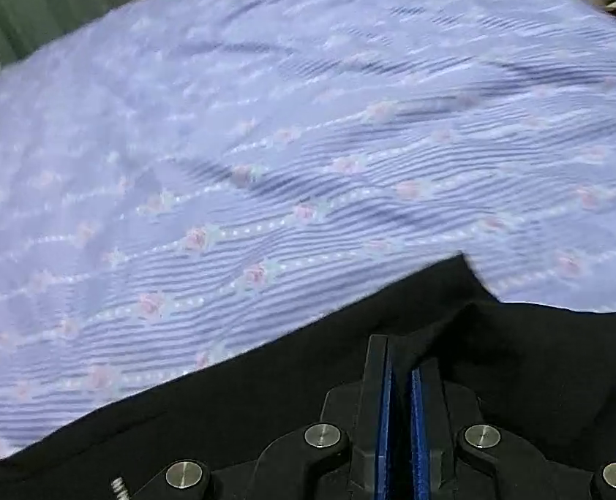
Q: Farther one, point (x=432, y=74) or point (x=552, y=240)?
A: Point (x=432, y=74)
Q: what depth is point (x=250, y=58) at
Give it in centimeters.
A: 53.6 centimetres
Q: Please estimate how far point (x=505, y=224) lies from point (x=552, y=240). Give it in centimeters.
A: 3.7 centimetres
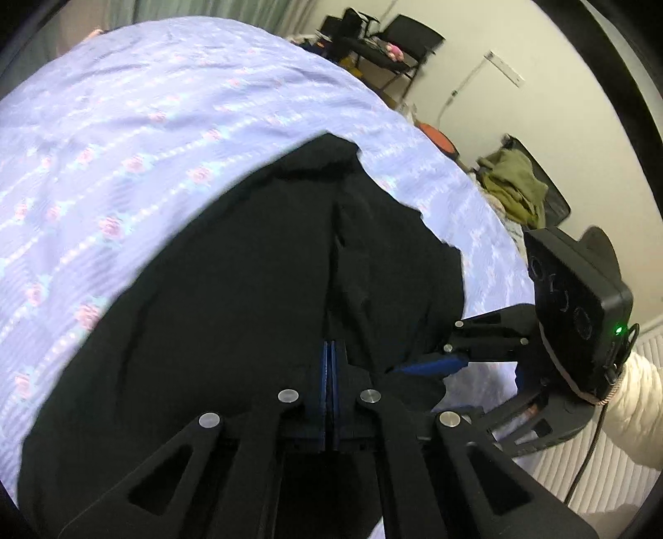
Q: Farther one, point (x=134, y=414) or point (x=240, y=74)?
A: Point (x=240, y=74)
Q: what depth is point (x=213, y=299) at
Give it in centimeters.
A: 15.4 centimetres
Q: Please estimate how far point (x=148, y=331) lies from point (x=213, y=299). Give it in centimeters.
A: 4.9 centimetres
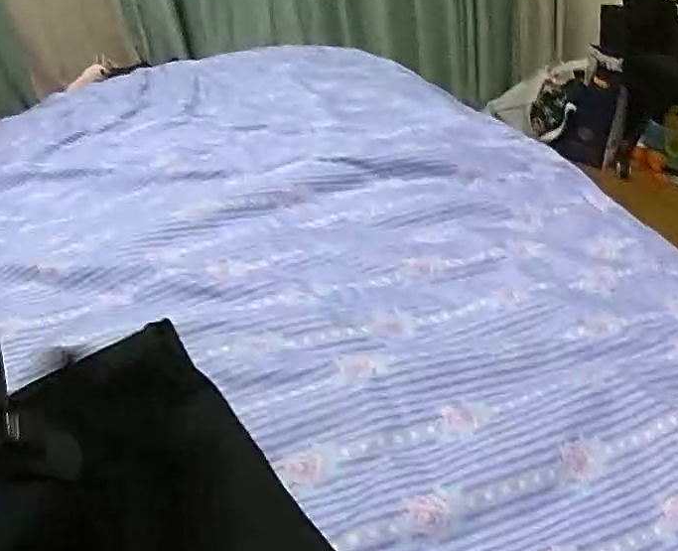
Q: Farther one, point (x=400, y=31) or point (x=39, y=16)?
A: Point (x=400, y=31)
Q: what depth is point (x=636, y=164) at
Give it in centimeters.
A: 198.0 centimetres
Q: Please estimate how far point (x=271, y=476) lies from point (x=39, y=16). Give it in centimeters.
A: 193.6 centimetres
